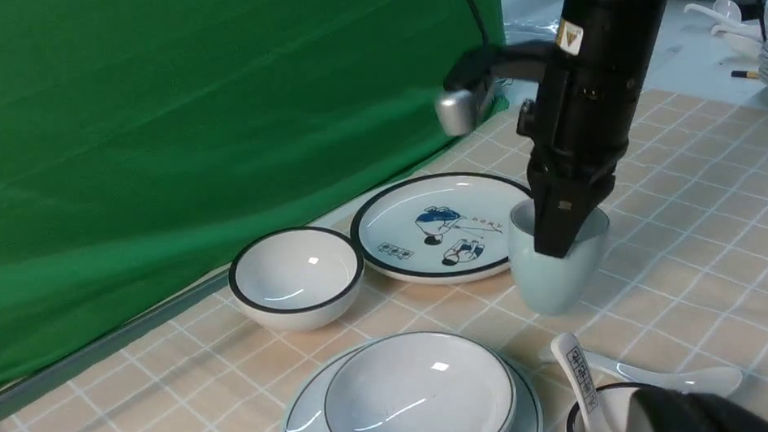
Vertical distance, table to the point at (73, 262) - 0.07 metres
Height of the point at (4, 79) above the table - 0.23 metres
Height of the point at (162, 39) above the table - 0.22 metres
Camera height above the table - 0.40 metres
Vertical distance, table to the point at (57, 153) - 0.16 metres
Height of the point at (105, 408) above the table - 0.00 metres
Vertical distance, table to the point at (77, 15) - 0.26 metres
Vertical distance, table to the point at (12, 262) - 0.09 metres
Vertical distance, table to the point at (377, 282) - 0.00 metres
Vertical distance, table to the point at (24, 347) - 0.02 metres
